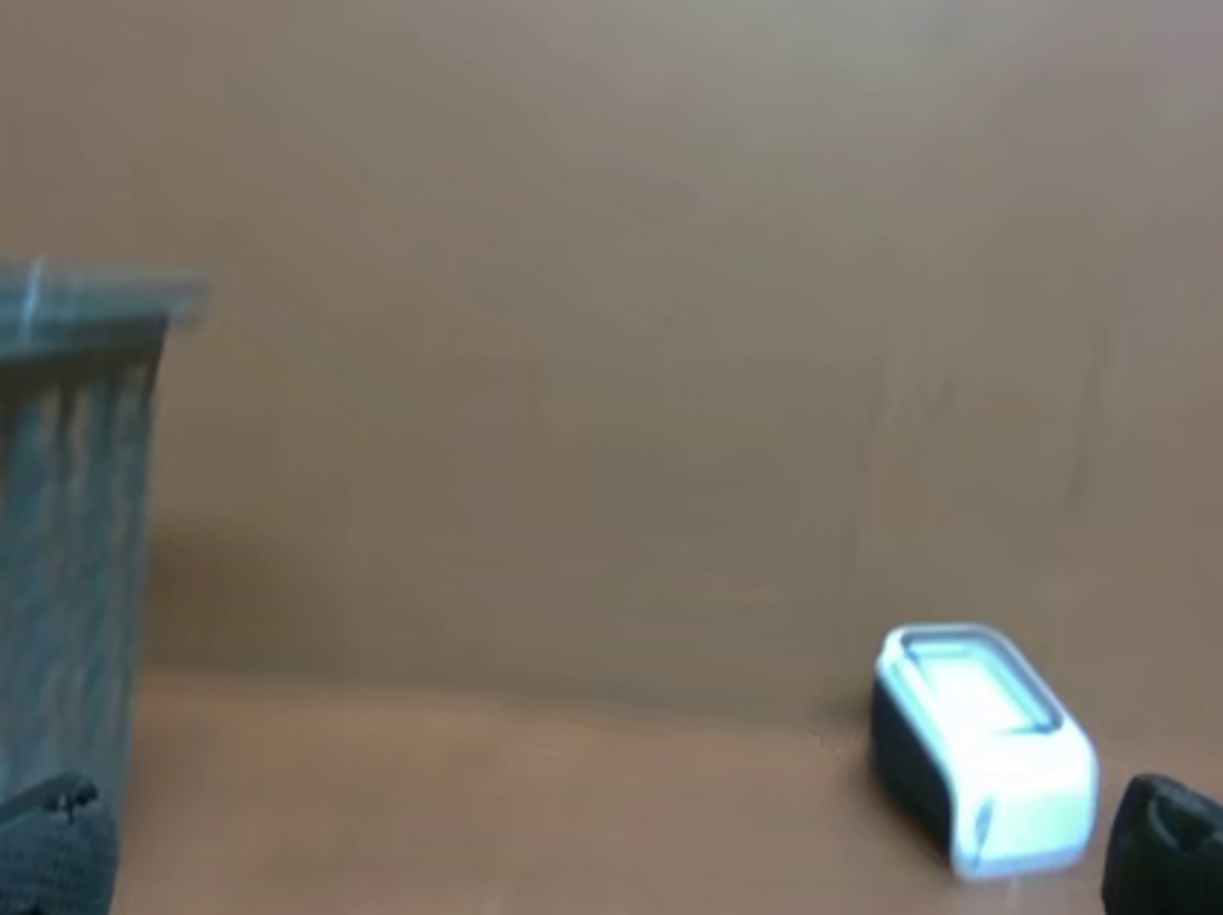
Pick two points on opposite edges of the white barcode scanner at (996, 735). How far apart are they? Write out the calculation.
Actual span ≈ 10.6 cm
Edge pixels: (905, 809), (1048, 694)
Span in pixels = √((1048 − 905)² + (809 − 694)²) = 184 px
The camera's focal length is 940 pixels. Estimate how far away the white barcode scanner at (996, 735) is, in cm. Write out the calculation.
Depth = focal length × actual span ÷ span in pixels = 940 × 10.6 ÷ 184 = 54.2 cm
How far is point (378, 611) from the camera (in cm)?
66.3
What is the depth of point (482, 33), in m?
0.569
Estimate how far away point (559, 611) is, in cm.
65.7
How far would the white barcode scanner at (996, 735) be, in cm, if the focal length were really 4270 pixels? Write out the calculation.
Depth = focal length × actual span ÷ span in pixels = 4270 × 10.6 ÷ 184 = 246.0 cm
